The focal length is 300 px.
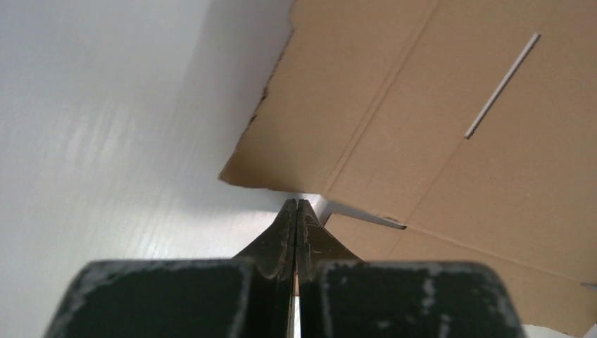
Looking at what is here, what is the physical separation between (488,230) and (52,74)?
263 mm

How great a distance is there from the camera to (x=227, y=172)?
13.9 centimetres

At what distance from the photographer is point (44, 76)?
4.10 inches

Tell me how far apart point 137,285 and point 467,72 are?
17.2 cm

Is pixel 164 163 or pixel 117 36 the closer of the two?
pixel 117 36

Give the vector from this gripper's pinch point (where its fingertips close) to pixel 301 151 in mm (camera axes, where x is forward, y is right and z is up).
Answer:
(0, 3, 25)

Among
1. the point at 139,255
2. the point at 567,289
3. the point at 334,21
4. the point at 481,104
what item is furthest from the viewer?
the point at 567,289

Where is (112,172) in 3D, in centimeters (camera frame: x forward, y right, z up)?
(12.6, -7.7, -0.3)

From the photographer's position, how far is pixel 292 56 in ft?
0.416

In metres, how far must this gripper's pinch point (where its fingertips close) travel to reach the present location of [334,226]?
0.038

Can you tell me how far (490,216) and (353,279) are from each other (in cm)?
22.4

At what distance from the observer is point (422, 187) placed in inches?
7.21

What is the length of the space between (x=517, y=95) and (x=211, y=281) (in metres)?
0.200

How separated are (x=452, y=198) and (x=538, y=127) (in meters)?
0.067

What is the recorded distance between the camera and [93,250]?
0.139 m

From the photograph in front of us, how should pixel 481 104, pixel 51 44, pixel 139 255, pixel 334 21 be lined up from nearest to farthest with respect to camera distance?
pixel 51 44 < pixel 334 21 < pixel 139 255 < pixel 481 104

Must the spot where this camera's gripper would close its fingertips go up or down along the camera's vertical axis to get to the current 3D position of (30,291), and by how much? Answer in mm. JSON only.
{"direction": "down", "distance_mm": 40}

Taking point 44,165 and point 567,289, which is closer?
point 44,165

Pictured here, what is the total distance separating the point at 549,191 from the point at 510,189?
40 mm

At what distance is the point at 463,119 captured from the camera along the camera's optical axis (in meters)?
0.169

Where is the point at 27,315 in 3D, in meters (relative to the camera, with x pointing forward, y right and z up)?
(0.144, -0.130, -0.072)

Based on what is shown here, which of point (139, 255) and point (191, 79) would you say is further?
point (139, 255)

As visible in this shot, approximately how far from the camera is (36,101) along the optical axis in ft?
0.350

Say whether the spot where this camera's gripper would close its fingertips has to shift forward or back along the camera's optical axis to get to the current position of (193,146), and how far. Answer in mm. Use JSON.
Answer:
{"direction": "back", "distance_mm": 19}

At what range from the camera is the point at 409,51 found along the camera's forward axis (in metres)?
0.142

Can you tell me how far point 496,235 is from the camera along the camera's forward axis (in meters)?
0.225

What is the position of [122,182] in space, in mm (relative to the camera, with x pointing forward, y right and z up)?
(128, -75, -7)
